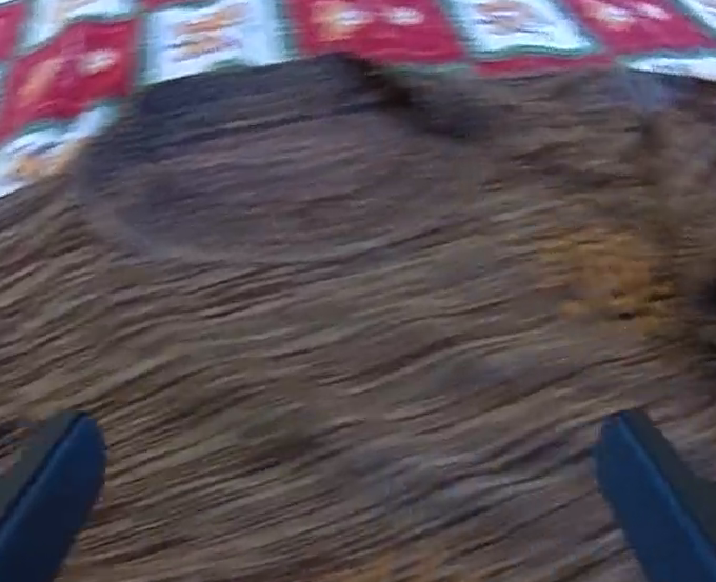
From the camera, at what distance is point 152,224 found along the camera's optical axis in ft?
0.791

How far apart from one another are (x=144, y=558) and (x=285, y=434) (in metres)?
0.057

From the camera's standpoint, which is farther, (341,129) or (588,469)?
(341,129)

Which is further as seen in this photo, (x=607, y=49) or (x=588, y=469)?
(x=607, y=49)

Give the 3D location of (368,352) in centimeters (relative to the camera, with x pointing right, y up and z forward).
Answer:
(0.3, -2.0, 20.6)

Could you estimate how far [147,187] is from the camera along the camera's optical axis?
10.04 inches

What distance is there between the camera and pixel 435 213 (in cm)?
24.6

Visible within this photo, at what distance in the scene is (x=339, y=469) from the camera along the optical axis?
184mm

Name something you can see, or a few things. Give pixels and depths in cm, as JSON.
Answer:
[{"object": "brown ribbed garment", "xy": [368, 361], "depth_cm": 20.4}]

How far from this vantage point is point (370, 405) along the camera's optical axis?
194mm

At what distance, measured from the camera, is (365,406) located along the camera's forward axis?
0.193 metres

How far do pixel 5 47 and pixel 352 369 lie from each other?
346mm

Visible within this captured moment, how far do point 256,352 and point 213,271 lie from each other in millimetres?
39

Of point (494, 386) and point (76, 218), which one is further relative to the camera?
point (76, 218)

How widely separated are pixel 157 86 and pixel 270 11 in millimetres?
123

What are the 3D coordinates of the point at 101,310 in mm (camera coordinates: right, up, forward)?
(-91, -8, 216)

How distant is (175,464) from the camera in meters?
0.183

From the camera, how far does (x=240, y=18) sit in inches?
14.07
